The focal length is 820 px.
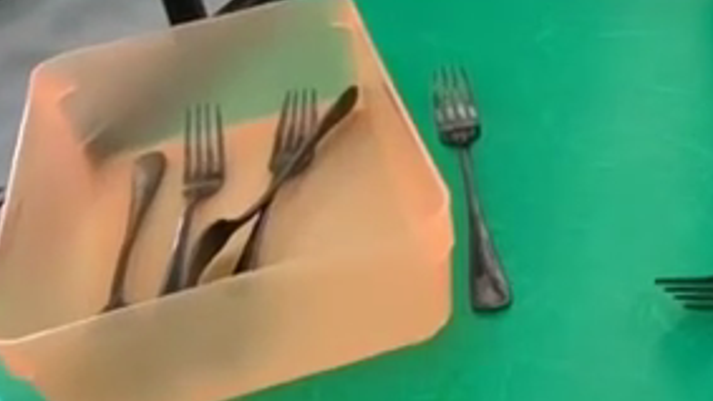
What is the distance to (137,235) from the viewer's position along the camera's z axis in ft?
1.491

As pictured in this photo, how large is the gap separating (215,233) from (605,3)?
33.9 centimetres

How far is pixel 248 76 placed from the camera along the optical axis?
0.517 metres

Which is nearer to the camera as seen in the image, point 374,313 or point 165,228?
point 374,313

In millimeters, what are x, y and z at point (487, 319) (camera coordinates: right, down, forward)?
(59, 53, 356)

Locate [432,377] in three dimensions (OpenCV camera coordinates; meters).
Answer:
(0.032, 0.074, 0.335)

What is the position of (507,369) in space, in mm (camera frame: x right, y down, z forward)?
(63, 70, 330)

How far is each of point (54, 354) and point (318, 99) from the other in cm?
26.1

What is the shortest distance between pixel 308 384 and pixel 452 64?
28.1cm

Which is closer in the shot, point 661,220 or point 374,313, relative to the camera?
point 374,313

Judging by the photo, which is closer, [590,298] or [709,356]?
[709,356]

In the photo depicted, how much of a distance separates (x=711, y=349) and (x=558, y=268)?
0.270 feet

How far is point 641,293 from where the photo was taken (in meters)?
0.350

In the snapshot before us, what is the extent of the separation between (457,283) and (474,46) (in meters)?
0.242

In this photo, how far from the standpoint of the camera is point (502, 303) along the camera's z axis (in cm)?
35.7

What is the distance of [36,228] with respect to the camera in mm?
398

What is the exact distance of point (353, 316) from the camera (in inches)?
12.96

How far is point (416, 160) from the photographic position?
0.383 m

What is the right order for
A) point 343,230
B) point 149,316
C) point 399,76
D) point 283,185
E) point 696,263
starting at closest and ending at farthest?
point 149,316, point 696,263, point 343,230, point 283,185, point 399,76

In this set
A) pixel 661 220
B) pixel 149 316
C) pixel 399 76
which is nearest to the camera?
pixel 149 316

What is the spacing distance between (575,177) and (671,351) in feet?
0.432

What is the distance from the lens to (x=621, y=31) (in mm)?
548

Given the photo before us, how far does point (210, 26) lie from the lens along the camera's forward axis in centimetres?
50.2
